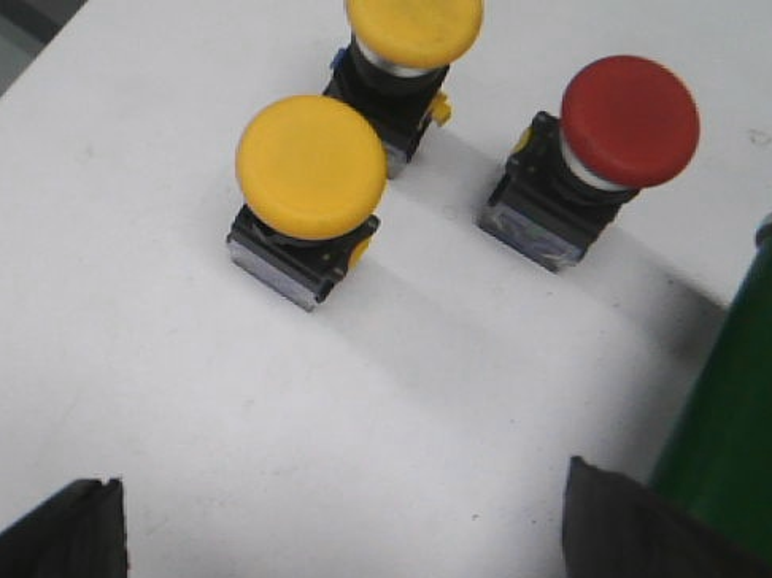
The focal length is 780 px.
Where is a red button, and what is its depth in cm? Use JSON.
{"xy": [631, 118], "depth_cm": 20.9}
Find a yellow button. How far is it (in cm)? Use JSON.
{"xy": [308, 151], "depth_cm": 19.5}
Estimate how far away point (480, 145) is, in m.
0.286
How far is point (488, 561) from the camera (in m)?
0.252
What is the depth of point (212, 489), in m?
0.247
